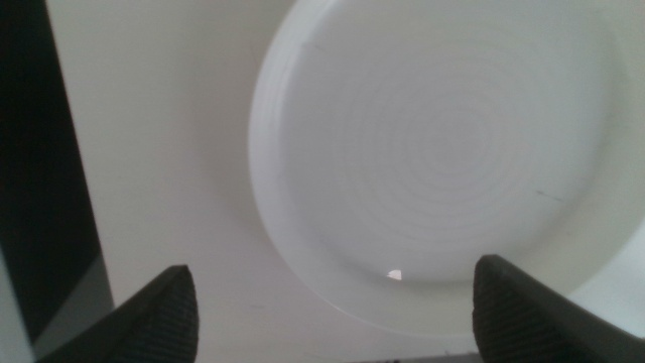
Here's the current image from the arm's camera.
**Estimate how far point (148, 98) lies from the white bowl seen at (442, 160) in the physical scene. Measure in cm. Number only.**
13.6

**Estimate how far from the lens the white bowl seen at (442, 160) is. Measure in cm. Number only.**
21.3

**Which is nearer to the camera, would you say: point (458, 307) or point (148, 98)?**
point (148, 98)

